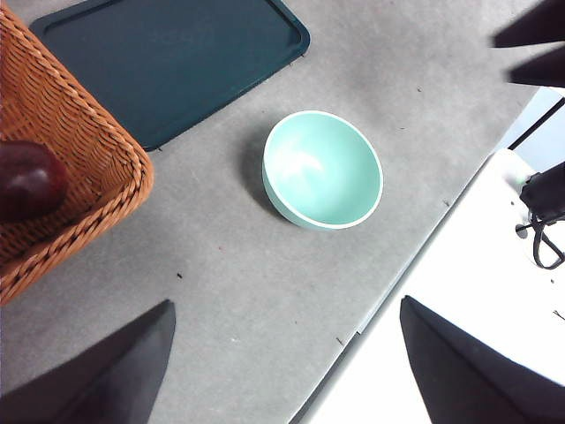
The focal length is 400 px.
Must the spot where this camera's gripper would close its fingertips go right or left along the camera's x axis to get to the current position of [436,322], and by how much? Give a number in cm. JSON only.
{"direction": "right", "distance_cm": 3.6}

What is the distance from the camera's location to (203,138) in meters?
0.399

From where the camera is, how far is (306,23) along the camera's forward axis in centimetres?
50.4

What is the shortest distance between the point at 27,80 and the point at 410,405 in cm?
43.2

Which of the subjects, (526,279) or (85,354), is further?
(526,279)

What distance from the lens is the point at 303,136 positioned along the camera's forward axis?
407mm

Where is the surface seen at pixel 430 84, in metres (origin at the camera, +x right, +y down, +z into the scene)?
(0.191, -0.173, 0.544)

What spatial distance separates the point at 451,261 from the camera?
1.474ft

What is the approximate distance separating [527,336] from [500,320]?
38mm

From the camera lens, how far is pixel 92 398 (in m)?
0.080

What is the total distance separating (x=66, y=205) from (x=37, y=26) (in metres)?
0.180

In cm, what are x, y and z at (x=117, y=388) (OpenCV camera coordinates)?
(-3.8, 3.9, 8.9)

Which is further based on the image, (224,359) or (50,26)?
(50,26)

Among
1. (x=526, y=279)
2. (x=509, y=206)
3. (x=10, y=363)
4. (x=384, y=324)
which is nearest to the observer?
(x=10, y=363)

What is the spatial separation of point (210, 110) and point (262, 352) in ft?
0.785

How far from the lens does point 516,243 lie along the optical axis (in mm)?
489

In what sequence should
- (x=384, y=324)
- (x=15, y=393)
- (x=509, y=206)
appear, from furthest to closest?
1. (x=509, y=206)
2. (x=384, y=324)
3. (x=15, y=393)

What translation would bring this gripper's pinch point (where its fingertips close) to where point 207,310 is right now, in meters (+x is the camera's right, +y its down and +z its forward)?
(-0.071, 0.054, 0.220)

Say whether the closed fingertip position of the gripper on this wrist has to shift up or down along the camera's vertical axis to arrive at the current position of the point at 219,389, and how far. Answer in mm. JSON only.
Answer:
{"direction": "down", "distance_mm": 113}

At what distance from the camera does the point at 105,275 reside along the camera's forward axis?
32.6cm

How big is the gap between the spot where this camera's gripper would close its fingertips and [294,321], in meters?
0.253

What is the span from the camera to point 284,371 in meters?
0.348

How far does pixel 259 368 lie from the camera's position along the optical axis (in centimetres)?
34.1

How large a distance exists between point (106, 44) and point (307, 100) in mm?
214

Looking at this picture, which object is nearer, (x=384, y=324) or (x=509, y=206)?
(x=384, y=324)

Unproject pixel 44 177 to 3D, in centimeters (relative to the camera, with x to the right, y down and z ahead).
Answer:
(-17.6, -2.6, 29.0)

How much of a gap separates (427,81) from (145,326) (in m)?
0.537
